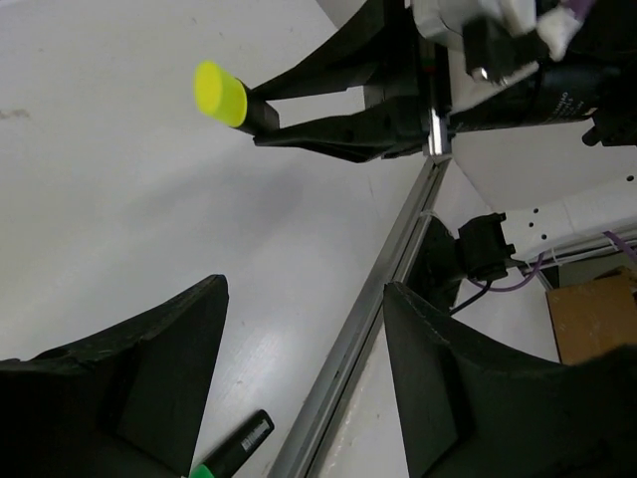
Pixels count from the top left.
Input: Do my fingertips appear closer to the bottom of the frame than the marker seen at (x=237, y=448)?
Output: No.
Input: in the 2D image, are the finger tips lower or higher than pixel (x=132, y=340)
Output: The finger tips are higher in the 2D image.
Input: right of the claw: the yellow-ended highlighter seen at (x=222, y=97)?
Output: No
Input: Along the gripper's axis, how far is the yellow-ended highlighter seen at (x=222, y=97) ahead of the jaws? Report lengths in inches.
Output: It's 3.8 inches.
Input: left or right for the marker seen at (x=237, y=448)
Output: The marker seen at (x=237, y=448)? left.
